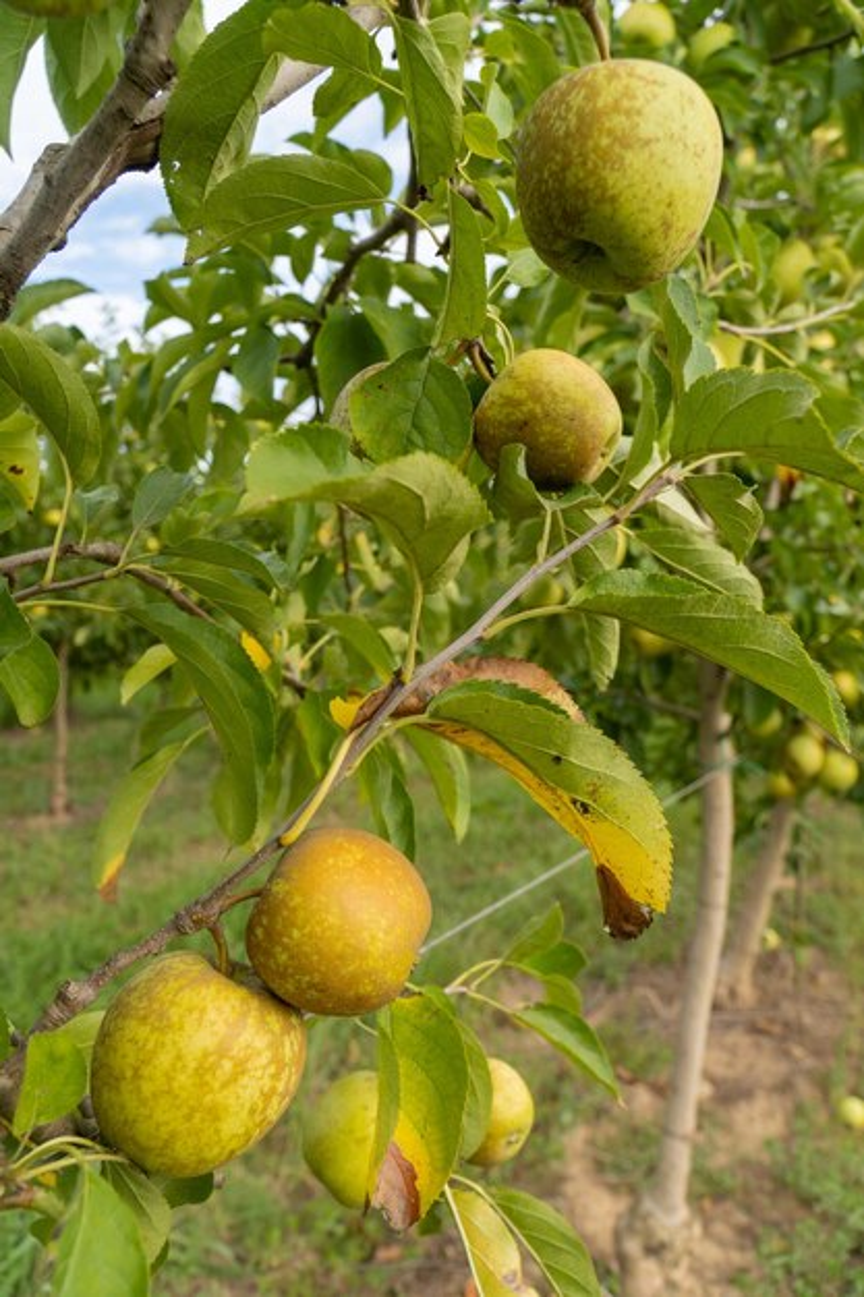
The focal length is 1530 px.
The real width of the cluster of apples at (x=253, y=1022) is roughly 4.8 in.
A ruler laid along the green leaf at (x=722, y=637) would read about 3.5 in.
Width-wise, the green apple at (x=618, y=173) comes in at 2.9 in.
